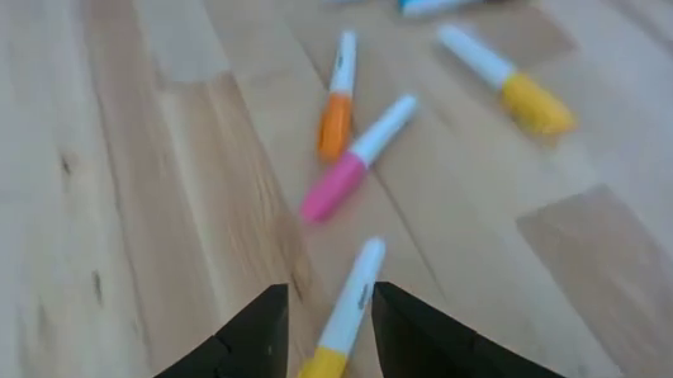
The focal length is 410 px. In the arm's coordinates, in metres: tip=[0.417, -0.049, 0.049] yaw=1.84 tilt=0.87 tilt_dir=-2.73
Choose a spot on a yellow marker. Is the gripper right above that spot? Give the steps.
Yellow marker: at (540, 113)
Where the gripper would land: (347, 348)
Error right in the image ≈ 0.098 m
Error up in the image ≈ 0.107 m
Image right, in the arm's axes = (cos(yaw), sin(yaw)) = (cos(1.84), sin(1.84)) = (-0.266, 0.964)
Image up, in the arm's axes = (-sin(yaw), cos(yaw)) = (-0.964, -0.266)
Move = error right × image right + error up × image up = 0.098 × (-0.266, 0.964) + 0.107 × (-0.964, -0.266) = (-0.129, 0.066) m
Target = tip + move = (0.417, -0.049) + (-0.129, 0.066) = (0.288, 0.017) m
Distance to move = √((-0.129)² + 0.066²) = 0.145 m
Lined up (within 0.02 m)? 0.145 ≥ 0.02, so no
